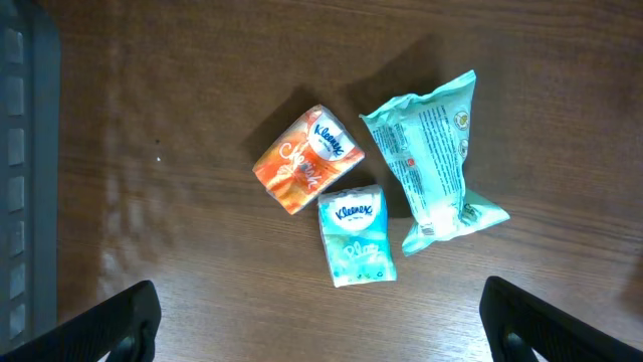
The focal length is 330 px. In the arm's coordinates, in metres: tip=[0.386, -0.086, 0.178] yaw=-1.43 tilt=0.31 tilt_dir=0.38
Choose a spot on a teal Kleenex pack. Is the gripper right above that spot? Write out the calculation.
Teal Kleenex pack: at (354, 215)
Going straight down, the gripper lands at: (337, 192)
Gap right in the image: about 0.014 m
Gap up in the image: about -0.017 m
Image right, in the arm's axes = (cos(yaw), sin(yaw)) = (cos(-1.43), sin(-1.43)) = (0.140, -0.990)
Image up, in the arm's axes = (-sin(yaw), cos(yaw)) = (0.990, 0.140)
Move = gap right * image right + gap up * image up = 0.014 * (0.140, -0.990) + (-0.017) * (0.990, 0.140) = (-0.015, -0.016) m
Target = tip + move = (0.386, -0.086) + (-0.015, -0.016) = (0.371, -0.102) m
Length of the move = sqrt((-0.015)^2 + (-0.016)^2) = 0.022 m
Lined up (within 0.02 m)? 0.022 >= 0.02, so no
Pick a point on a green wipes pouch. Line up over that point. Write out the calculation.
Green wipes pouch: at (418, 125)
Going straight down, the gripper lands at: (337, 192)
Gap right in the image: about 0.056 m
Gap up in the image: about 0.052 m
Image right, in the arm's axes = (cos(yaw), sin(yaw)) = (cos(-1.43), sin(-1.43)) = (0.140, -0.990)
Image up, in the arm's axes = (-sin(yaw), cos(yaw)) = (0.990, 0.140)
Move = gap right * image right + gap up * image up = 0.056 * (0.140, -0.990) + 0.052 * (0.990, 0.140) = (0.059, -0.048) m
Target = tip + move = (0.386, -0.086) + (0.059, -0.048) = (0.445, -0.134) m
Length of the move = sqrt(0.059^2 + (-0.048)^2) = 0.076 m
Lined up before the move (within 0.02 m)? 0.076 >= 0.02, so no
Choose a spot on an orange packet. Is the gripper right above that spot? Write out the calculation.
Orange packet: at (313, 154)
Going straight down, the gripper lands at: (337, 192)
Gap right in the image: about -0.018 m
Gap up in the image: about 0.029 m
Image right, in the arm's axes = (cos(yaw), sin(yaw)) = (cos(-1.43), sin(-1.43)) = (0.140, -0.990)
Image up, in the arm's axes = (-sin(yaw), cos(yaw)) = (0.990, 0.140)
Move = gap right * image right + gap up * image up = -0.018 * (0.140, -0.990) + 0.029 * (0.990, 0.140) = (0.026, 0.022) m
Target = tip + move = (0.386, -0.086) + (0.026, 0.022) = (0.412, -0.064) m
Length of the move = sqrt(0.026^2 + 0.022^2) = 0.034 m
Lined up (within 0.02 m)? 0.034 >= 0.02, so no
